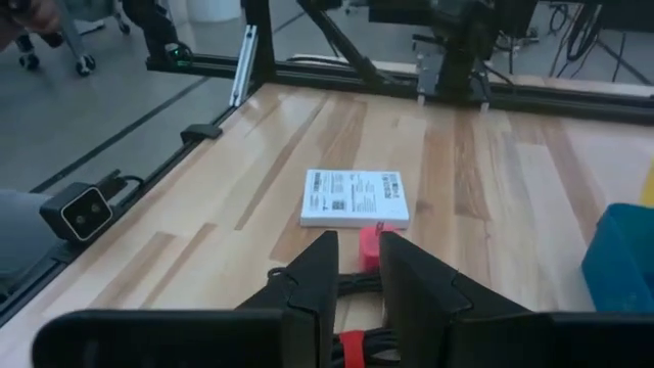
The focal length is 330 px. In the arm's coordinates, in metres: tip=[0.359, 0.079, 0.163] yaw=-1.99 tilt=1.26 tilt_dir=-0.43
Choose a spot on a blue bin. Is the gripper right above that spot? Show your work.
Blue bin: pixel (618, 260)
Spot straight below the gripper: below the picture
Gap right in the picture ≈ 0.220 m
Gap up in the picture ≈ 0.091 m
Picture right, in the arm's axes = (cos(yaw), sin(yaw)) = (cos(-1.99), sin(-1.99)) = (-0.407, -0.913)
Picture up, in the arm's axes = (-sin(yaw), cos(yaw)) = (0.913, -0.407)
Move = gap right × picture right + gap up × picture up = 0.220 × (-0.407, -0.913) + 0.091 × (0.913, -0.407) = (-0.006, -0.238) m
Goal = tip + move = (0.359, 0.079) + (-0.006, -0.238) = (0.353, -0.159) m
Distance to move = √((-0.006)² + (-0.238)²) = 0.238 m
Lined up (within 0.02 m)? 0.238 ≥ 0.02, so no
